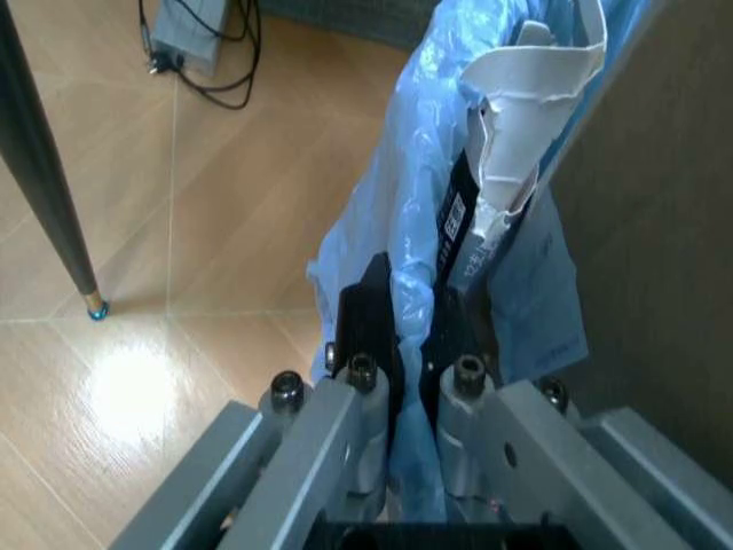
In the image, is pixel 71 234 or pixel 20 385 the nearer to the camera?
pixel 71 234

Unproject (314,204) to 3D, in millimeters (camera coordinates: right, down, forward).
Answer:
(-122, -135, 911)

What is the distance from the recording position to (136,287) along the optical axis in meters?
0.745

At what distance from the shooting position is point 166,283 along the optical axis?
76.4 cm

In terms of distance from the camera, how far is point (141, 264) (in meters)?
0.757

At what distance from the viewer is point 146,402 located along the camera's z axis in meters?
0.705

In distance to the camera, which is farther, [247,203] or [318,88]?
[318,88]

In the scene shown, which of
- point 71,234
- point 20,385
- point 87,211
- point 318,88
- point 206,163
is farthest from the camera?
point 318,88

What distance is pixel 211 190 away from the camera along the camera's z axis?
0.836m

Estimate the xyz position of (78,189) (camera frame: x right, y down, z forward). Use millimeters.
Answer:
(-582, -135, 750)

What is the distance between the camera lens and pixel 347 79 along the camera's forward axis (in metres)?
1.024

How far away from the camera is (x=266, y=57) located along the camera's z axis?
37.63 inches

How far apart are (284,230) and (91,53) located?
514 millimetres

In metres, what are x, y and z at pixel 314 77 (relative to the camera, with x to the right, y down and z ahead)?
(-0.133, -0.402, 0.991)

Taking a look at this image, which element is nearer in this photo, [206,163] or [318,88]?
[206,163]

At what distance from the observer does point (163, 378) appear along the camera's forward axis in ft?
2.372

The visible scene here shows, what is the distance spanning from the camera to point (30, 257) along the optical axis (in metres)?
0.699

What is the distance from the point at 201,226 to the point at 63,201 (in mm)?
359

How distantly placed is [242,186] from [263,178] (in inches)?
2.09

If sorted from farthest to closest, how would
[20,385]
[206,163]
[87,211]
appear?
[206,163] → [87,211] → [20,385]

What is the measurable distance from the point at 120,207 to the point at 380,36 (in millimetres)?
755

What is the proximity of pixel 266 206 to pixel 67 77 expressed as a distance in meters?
0.462

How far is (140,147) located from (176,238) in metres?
0.178
